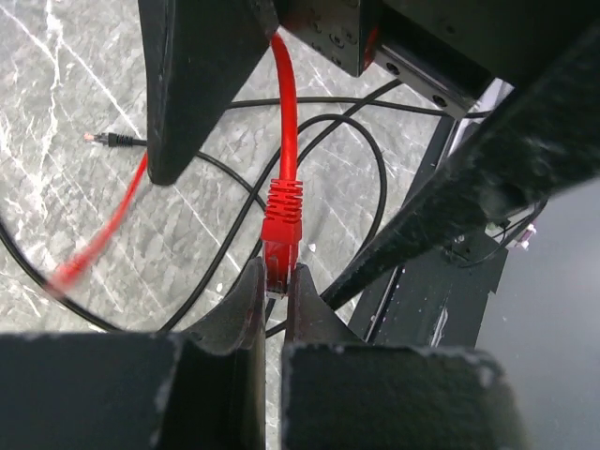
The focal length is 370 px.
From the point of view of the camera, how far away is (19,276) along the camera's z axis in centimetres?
30.9

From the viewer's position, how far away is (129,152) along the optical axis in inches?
14.47

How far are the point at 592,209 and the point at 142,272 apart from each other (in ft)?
2.040

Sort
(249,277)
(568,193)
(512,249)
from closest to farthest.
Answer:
(249,277), (512,249), (568,193)

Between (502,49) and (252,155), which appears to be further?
(252,155)

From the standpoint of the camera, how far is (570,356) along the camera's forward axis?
45.2 centimetres

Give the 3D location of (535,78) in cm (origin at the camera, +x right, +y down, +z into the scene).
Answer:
(3.8, -2.4, 5.8)

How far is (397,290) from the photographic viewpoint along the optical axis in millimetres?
412

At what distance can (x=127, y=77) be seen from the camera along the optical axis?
39.0 cm

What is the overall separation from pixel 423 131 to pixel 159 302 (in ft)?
1.274

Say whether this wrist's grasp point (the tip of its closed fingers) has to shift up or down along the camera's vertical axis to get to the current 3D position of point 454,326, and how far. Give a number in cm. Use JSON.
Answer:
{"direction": "down", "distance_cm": 9.5}

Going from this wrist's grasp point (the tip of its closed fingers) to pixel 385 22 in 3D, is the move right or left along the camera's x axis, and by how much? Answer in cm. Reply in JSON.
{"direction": "right", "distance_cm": 3.5}

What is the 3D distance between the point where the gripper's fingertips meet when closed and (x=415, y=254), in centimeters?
6.7

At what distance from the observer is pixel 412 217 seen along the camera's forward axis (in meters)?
0.088

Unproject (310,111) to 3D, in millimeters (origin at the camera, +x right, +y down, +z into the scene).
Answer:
(15, -142, 448)

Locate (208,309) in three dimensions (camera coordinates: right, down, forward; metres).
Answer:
(-0.085, 0.078, 0.347)

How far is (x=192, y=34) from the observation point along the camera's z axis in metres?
0.104

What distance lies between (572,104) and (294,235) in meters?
0.089

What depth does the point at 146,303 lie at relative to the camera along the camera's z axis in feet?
1.091

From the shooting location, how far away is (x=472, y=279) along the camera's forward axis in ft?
1.444

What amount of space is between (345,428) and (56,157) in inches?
15.83

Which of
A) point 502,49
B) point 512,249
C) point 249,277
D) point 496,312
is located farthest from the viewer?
point 512,249

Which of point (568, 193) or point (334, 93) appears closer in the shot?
point (334, 93)

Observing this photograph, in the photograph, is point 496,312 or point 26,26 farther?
point 496,312

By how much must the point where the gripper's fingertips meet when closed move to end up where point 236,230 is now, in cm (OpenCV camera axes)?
(-5.7, -1.5, 22.4)

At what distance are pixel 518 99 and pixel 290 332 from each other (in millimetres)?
63

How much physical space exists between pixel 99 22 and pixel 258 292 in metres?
0.433
